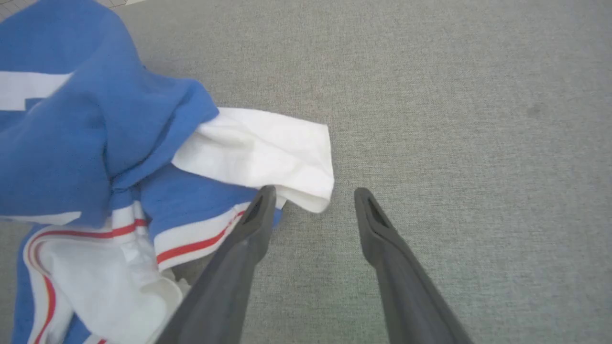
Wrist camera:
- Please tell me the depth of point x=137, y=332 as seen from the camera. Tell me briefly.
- Its depth is about 11.6 cm.
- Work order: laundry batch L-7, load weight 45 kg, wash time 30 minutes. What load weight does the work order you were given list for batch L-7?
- 45 kg
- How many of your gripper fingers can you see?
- Two
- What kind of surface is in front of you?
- A plain grey, fabric-like surface
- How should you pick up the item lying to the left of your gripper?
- Pinch a raised fold of the cloth gently between your fingers and lift slowly so it doesn't snag.
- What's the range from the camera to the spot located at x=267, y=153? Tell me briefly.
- 12.4 cm.
